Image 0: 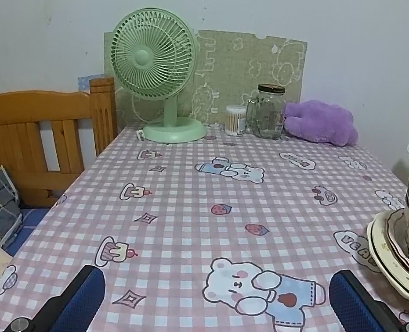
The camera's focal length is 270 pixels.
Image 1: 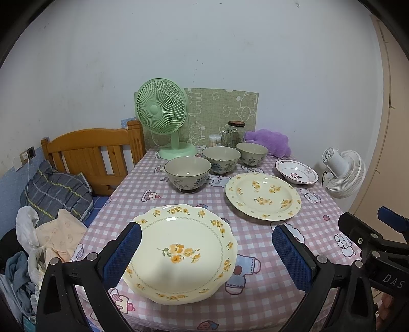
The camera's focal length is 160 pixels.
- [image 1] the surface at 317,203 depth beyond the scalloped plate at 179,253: 4.9 inches
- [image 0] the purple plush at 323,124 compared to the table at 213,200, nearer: the table
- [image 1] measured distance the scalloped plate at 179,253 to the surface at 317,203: 16.1 inches
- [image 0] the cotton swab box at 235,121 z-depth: 27.4 inches
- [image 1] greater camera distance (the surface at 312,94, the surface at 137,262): the surface at 312,94
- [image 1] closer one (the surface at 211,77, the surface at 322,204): the surface at 322,204
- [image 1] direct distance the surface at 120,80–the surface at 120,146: 14.0 inches
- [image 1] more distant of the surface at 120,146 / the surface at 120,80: the surface at 120,146
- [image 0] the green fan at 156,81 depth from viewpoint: 22.0 inches
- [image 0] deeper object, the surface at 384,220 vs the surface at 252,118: the surface at 252,118
